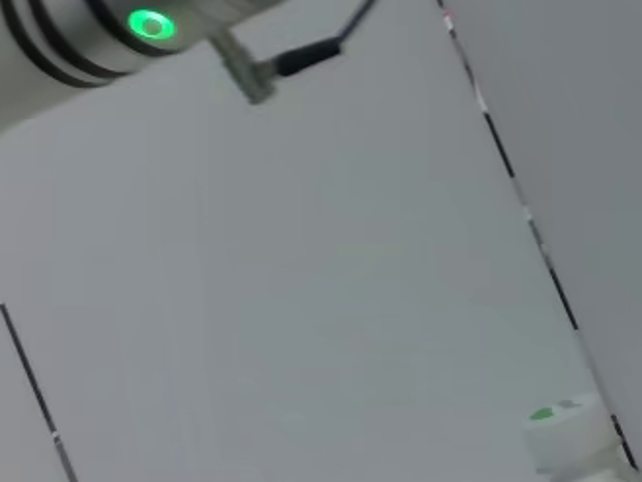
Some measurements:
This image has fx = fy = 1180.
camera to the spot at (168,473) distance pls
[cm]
86.0 centimetres

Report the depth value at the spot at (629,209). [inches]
32.6 inches

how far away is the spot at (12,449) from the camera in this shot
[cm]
83.3 centimetres

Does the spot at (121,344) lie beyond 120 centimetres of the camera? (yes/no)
No

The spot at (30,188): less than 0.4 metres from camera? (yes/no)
No

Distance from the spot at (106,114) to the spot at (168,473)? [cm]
26.3 centimetres

